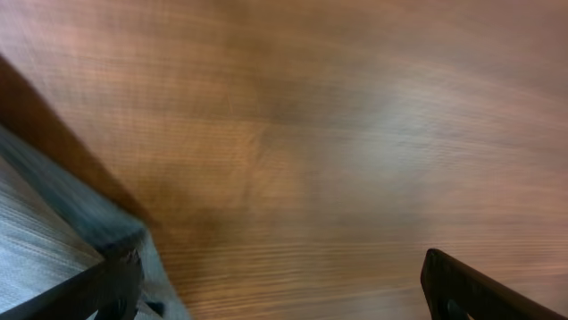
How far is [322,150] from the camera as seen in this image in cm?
14.7

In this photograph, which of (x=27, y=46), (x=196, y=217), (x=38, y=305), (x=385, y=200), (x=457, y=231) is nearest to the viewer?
(x=38, y=305)

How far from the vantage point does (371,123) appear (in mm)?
153

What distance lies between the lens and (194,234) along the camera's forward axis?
0.14m

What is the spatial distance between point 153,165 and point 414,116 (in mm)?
137

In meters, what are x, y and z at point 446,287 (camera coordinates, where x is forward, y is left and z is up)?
(0.081, -0.046, -0.036)

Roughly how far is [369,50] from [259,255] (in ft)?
0.39

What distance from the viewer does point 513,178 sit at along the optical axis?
208 mm

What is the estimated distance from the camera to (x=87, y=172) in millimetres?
114

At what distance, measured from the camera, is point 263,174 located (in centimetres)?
14.1

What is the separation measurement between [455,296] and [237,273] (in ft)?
0.34

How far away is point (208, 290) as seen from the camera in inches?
5.89

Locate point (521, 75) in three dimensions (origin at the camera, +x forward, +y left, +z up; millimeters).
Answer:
(179, -149, 53)

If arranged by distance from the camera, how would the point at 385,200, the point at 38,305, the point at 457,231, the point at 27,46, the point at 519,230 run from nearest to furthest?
the point at 38,305, the point at 27,46, the point at 385,200, the point at 457,231, the point at 519,230

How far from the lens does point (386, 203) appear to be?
17.3 cm

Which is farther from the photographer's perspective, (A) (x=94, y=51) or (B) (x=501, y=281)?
(B) (x=501, y=281)

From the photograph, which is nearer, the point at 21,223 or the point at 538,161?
the point at 21,223

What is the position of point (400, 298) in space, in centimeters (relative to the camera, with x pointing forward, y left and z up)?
(20.4, -8.3, -9.8)

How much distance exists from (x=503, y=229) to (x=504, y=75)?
121mm

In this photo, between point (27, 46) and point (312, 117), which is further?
point (312, 117)

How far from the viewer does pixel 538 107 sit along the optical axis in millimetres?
194

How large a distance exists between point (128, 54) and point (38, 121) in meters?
0.04
